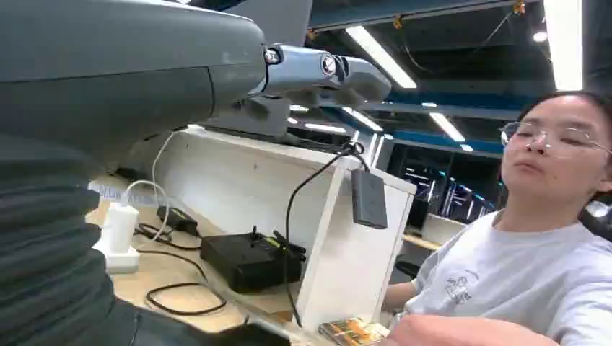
**Question:** What is the distance between the camera and pixel (587, 151)?
**Answer:** around 16.9 in

**Question:** Pixel (291, 327) and pixel (587, 151): distance?
**Answer:** around 18.6 in

**Question:** distance camera pixel (376, 211)
**Answer:** around 13.7 in

**Question:** Along the viewing direction, how far away is pixel (577, 192)?
**Answer:** around 17.6 in

**Question:** If I'm looking through this camera, how far away is pixel (187, 313)?
**Answer:** around 13.4 in

**Question:** how far away is pixel (282, 321) from the camera in this shot
**Answer:** around 15.8 in

**Question:** How far does the camera sit from pixel (291, 327)?
**Answer:** around 14.9 in

**Question:** Quick check: how far is pixel (577, 192) from pixel (282, 321)?
**Answer:** around 18.1 in

